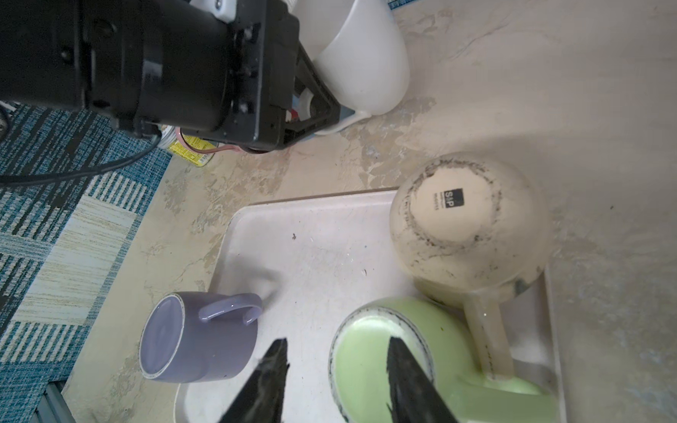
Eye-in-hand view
1. Depth order question: does the upturned beige mug at pixel <455, 210> come after the purple mug at pixel <198, 336> going away from the camera?
A. Yes
B. No
B
2. The tray at pixel <312, 237> is how far from the camera?
A. 660 mm
B. 1386 mm
C. 314 mm
C
3. Work out how far the green mug at pixel <356, 364> is from the camera's viewpoint.
A. 134 mm
B. 80 mm
A
4. What's the depth to the spot at pixel <621, 200>?
A. 185 mm
B. 83 mm
C. 277 mm
D. 124 mm
A
5. From where this photo was taken, how far away is the spot at pixel <476, 267>?
A. 73 mm
B. 20 mm
C. 38 mm
D. 141 mm
D
